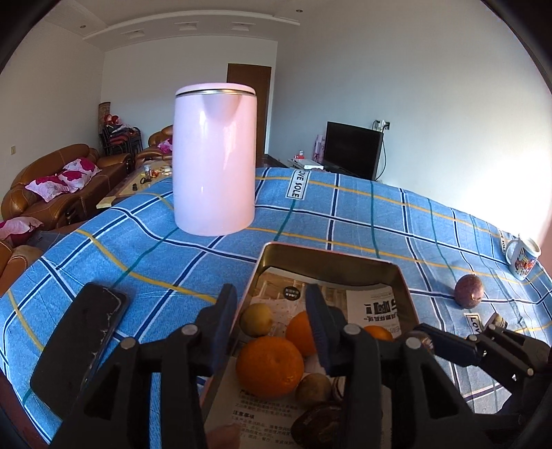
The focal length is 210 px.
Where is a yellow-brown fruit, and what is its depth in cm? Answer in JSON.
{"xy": [256, 319], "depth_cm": 15.5}
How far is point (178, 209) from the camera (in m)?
0.296
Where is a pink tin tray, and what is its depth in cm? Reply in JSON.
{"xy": [328, 254], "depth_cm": 21.1}
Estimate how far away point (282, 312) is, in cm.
19.5
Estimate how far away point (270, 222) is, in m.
0.350
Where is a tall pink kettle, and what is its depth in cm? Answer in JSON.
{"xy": [214, 162], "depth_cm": 25.6}
